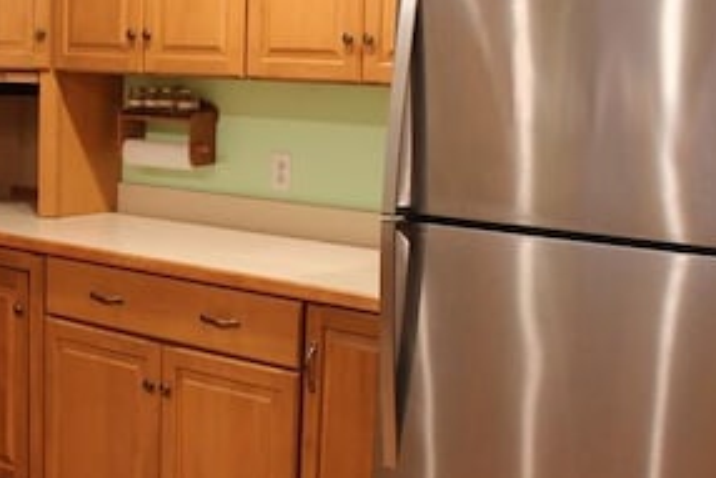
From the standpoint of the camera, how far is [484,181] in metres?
2.63

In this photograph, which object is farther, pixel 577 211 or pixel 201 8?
pixel 201 8

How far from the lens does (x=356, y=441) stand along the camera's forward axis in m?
3.11

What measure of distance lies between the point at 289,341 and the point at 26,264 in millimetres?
941

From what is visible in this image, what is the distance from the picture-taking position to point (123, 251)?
11.4ft

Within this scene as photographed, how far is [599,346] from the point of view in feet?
8.31

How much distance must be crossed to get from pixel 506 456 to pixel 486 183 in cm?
54

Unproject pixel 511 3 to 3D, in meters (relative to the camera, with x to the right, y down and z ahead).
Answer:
(0.29, -0.45, 2.56)

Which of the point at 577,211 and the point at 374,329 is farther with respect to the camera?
the point at 374,329

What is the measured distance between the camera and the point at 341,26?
11.2 ft

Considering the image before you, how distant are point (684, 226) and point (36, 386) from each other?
2.02 meters

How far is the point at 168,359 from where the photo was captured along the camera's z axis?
3.40 meters

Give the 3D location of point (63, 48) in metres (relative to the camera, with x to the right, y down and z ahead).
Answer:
(-0.90, -0.58, 4.01)

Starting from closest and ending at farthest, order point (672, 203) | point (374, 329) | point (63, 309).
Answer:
point (672, 203), point (374, 329), point (63, 309)

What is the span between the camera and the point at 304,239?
12.6 ft

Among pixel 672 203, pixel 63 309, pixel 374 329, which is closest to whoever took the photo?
pixel 672 203

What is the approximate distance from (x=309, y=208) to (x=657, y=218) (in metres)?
1.55

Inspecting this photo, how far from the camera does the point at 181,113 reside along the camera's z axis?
4040 mm

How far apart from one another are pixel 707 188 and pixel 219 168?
77.3 inches

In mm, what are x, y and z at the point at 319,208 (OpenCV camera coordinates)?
(-113, -86, 3829)

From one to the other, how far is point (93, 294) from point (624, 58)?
66.2 inches

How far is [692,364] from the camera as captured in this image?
2.45m
